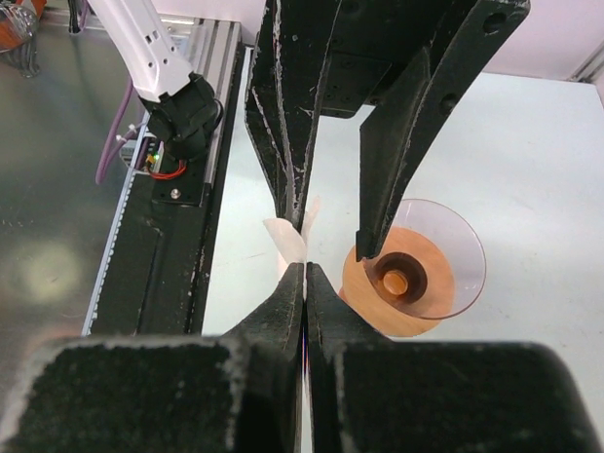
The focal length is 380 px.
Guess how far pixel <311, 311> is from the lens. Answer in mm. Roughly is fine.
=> 96
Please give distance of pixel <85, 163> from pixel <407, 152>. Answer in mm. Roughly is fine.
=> 581
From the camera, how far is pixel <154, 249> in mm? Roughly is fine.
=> 537
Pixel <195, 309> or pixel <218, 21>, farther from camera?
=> pixel <218, 21>
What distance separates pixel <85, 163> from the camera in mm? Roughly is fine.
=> 593
